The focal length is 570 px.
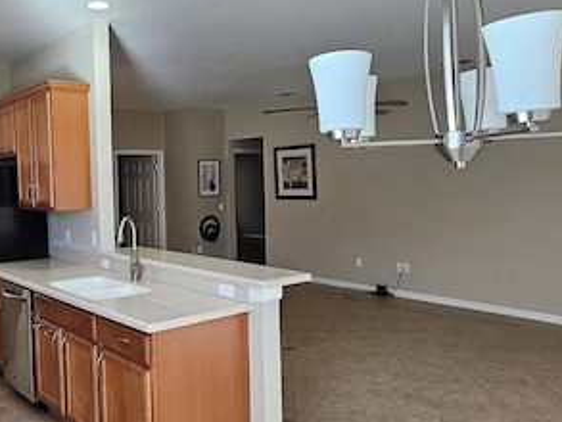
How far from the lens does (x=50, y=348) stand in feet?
10.5

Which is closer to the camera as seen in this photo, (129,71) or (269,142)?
(129,71)

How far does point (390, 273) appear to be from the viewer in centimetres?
736

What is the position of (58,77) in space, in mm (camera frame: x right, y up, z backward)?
(-1771, 1056, -4306)

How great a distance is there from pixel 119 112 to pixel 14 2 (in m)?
4.91

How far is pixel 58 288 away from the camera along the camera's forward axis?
317 cm

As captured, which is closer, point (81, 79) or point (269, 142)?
point (81, 79)

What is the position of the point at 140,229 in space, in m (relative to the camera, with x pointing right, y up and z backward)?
(-2.21, -0.28, -8.67)

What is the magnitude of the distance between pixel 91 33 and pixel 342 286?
4.99m

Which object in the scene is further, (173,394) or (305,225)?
(305,225)

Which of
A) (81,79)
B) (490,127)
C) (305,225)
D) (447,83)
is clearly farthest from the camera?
(305,225)

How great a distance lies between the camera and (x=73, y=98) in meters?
3.84

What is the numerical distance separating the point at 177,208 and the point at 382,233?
315 cm

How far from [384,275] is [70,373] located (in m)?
5.01

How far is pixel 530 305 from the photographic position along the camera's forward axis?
6.24 metres

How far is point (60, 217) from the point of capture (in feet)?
14.6

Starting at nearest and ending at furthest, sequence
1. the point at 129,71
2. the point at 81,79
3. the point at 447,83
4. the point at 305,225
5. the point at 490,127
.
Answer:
the point at 447,83 < the point at 490,127 < the point at 81,79 < the point at 129,71 < the point at 305,225

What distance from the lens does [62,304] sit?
3.04 metres

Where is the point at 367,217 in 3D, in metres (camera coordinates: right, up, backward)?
(1.04, -0.08, -7.53)

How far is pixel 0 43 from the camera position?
434 cm

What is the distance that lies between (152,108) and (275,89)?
212 cm

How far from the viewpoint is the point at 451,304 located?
6798mm

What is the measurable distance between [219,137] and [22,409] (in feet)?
20.0
